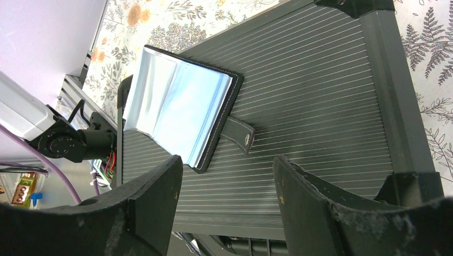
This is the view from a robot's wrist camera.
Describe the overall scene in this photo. A black-edged object with a pale, shiny face and a short dark tab rests on a dark grey ribbed surface with a raised frame. Around it is a light covering printed with leaves and flowers, and white equipment with black cables is at the left. Two dark gripper jaws reach in from the bottom.
How much more must the gripper move forward for its fingers to be level with the point at 176,109 (inches)? A rough figure will do. Number only. 4
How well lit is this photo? It is fairly well lit, with bright glare on the pale, shiny panel.
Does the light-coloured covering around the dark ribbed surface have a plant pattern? Yes, leaves and flowers.
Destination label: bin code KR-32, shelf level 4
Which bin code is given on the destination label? The bin code is KR-32.
